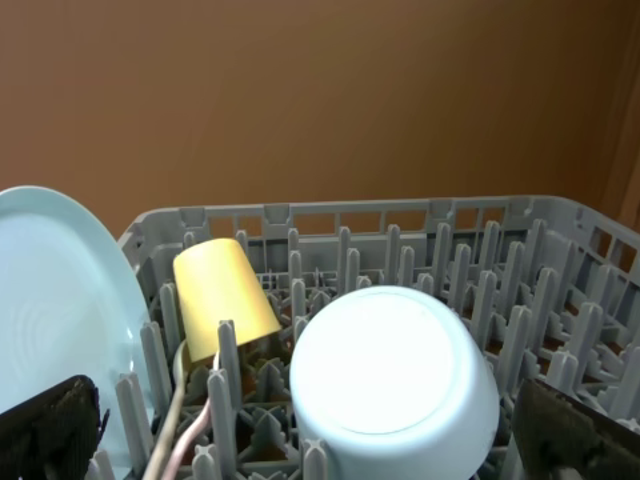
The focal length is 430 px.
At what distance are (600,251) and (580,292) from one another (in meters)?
0.049

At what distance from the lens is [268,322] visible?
331 millimetres

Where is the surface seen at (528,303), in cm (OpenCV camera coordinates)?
(21.9, 6.7, 46.0)

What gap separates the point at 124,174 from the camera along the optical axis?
0.574 meters

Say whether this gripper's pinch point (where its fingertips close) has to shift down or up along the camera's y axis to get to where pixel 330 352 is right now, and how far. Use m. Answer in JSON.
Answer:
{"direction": "down", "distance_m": 0.027}

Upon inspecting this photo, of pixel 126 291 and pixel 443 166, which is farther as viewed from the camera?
pixel 443 166

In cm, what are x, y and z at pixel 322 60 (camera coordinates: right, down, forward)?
(0.2, -22.8, 54.7)

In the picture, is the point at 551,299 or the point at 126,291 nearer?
the point at 126,291

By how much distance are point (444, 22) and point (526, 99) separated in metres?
0.159

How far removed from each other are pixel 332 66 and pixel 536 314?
1.229ft

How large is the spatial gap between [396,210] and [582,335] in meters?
0.218

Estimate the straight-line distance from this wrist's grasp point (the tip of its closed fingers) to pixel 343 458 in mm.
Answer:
130

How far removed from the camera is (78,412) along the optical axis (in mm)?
85

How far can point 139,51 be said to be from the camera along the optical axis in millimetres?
516

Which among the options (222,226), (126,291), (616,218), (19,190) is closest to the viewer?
(19,190)

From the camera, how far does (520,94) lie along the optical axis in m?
0.596

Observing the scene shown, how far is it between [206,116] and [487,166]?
401 millimetres

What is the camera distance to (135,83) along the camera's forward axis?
20.88 inches

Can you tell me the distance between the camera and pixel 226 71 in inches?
21.19

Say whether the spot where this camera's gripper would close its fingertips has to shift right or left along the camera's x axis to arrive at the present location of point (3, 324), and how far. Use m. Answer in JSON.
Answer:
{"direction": "left", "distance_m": 0.172}

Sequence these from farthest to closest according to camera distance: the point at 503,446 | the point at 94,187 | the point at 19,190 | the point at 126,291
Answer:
the point at 94,187 → the point at 126,291 → the point at 503,446 → the point at 19,190

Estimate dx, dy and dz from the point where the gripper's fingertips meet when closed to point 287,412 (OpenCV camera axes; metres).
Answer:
(-0.021, 0.092, 0.222)

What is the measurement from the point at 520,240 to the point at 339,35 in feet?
1.101

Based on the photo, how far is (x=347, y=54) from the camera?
0.548 metres

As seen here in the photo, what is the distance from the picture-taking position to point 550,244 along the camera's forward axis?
19.60 inches

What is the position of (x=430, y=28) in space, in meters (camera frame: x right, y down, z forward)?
(0.139, -0.267, 0.548)
